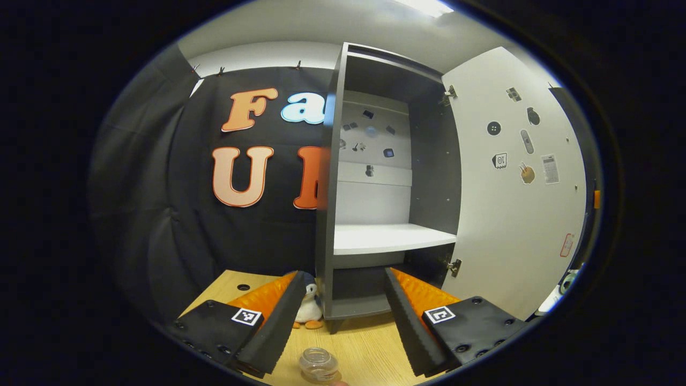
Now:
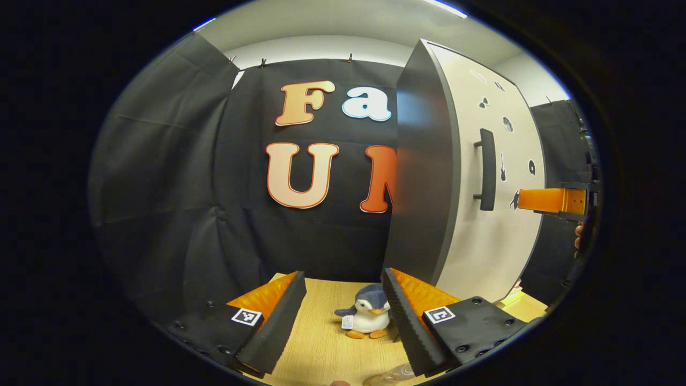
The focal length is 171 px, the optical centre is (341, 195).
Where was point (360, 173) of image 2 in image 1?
[294, 172]
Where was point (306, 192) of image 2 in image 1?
[245, 191]
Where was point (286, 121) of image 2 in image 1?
[231, 128]
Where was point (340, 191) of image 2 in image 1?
[277, 190]
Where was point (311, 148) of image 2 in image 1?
[249, 151]
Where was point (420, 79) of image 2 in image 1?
[335, 81]
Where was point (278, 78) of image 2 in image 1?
[230, 86]
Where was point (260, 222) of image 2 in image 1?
[208, 221]
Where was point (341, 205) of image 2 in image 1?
[278, 203]
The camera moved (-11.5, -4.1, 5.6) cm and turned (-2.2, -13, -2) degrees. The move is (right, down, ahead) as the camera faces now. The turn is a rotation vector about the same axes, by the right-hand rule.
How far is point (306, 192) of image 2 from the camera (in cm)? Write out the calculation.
Match in image 1: (245, 191)
Lens distortion: too large to triangulate
Estimated depth ≈ 65.7 cm
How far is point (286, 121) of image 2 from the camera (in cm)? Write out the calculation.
Match in image 1: (231, 128)
Lens distortion: too large to triangulate
Estimated depth ≈ 65.8 cm
